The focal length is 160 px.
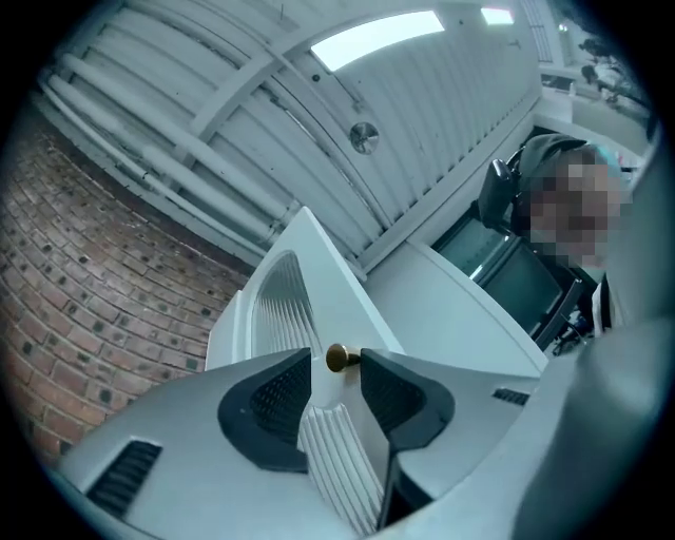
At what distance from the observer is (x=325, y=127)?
964 mm

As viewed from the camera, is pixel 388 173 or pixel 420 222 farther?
pixel 420 222

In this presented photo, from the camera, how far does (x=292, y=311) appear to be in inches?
8.09

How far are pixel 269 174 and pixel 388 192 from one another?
1.141 meters

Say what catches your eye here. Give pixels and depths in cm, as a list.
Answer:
- knob [339,358]: 10.8 cm

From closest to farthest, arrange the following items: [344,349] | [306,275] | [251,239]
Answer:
[344,349], [306,275], [251,239]

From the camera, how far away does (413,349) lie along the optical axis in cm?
115.4

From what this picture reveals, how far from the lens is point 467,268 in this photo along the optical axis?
148.5 cm

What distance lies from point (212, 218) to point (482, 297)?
1.941 m

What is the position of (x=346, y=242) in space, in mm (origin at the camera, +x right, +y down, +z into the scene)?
(84, -290, 1704)

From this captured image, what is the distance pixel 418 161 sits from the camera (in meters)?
1.386

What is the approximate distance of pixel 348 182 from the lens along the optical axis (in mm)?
1331

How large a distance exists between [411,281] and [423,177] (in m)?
1.176

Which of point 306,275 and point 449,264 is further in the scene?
point 449,264

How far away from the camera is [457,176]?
1.507 m

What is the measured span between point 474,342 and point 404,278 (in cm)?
83.1

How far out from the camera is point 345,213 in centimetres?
150.3

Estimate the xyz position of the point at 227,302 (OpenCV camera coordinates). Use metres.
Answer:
(-0.550, 0.166, 0.684)
